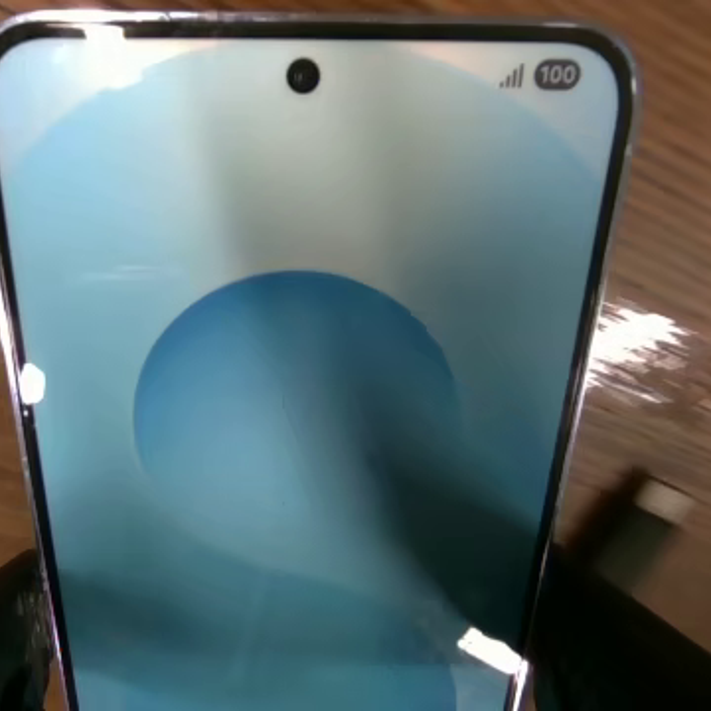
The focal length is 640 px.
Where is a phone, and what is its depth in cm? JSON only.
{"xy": [305, 194], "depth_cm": 6.5}
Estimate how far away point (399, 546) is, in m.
0.082
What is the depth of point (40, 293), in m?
0.069
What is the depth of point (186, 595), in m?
0.085
